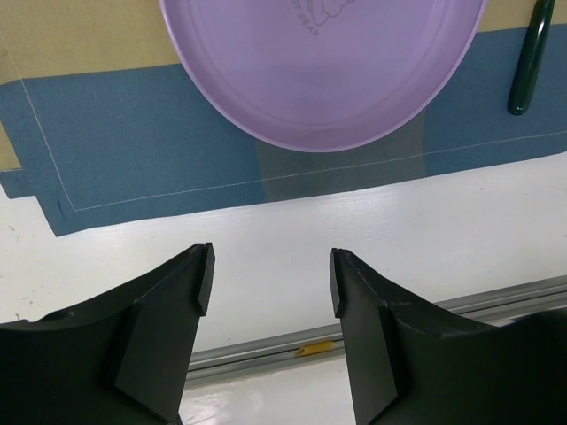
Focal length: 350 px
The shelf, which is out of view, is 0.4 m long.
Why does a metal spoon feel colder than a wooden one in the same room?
Metal conducts heat away from your hand faster than wood does.

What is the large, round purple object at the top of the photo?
It looks like a shallow plate or dish.

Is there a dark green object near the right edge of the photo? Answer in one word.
Yes

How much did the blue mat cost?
The photo can't tell me that.

What is the distance between the camera and pixel <500, 41>? (in centimetres)
Roughly 25.6 cm.

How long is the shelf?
0.4 m

